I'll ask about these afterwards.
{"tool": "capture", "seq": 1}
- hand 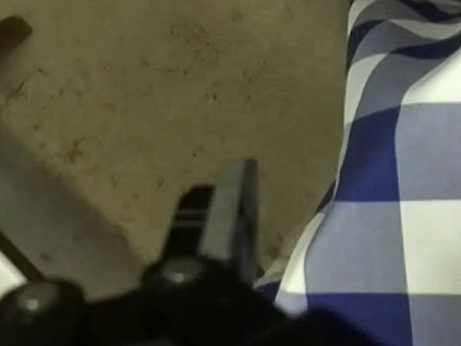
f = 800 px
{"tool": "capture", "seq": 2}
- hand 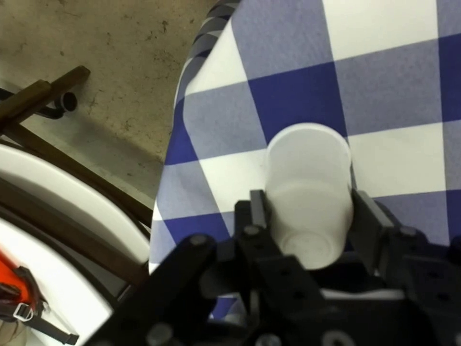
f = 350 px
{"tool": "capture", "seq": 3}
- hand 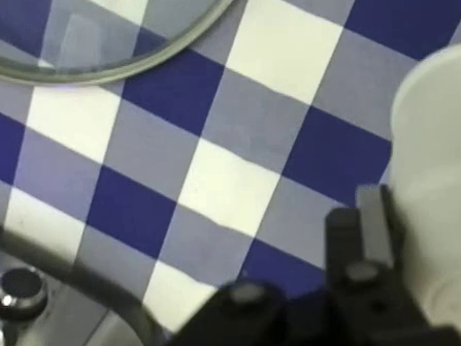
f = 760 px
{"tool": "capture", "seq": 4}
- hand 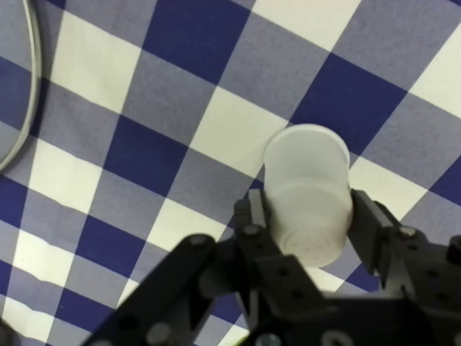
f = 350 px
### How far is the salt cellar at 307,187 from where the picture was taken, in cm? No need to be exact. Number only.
15

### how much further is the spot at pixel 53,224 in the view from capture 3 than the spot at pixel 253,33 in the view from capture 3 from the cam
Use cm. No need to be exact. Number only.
9

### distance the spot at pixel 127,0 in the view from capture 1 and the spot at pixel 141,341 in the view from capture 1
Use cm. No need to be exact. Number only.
134

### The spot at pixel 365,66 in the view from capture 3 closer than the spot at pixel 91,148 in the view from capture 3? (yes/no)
Yes

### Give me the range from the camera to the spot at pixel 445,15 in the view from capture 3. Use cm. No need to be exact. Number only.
31

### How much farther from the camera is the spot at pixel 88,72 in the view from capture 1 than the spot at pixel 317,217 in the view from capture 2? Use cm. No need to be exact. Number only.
131

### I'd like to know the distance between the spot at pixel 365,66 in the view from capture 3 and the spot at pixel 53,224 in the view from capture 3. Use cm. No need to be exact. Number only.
20

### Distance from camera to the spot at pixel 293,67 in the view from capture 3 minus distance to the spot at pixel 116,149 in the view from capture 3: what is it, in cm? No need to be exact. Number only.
-6

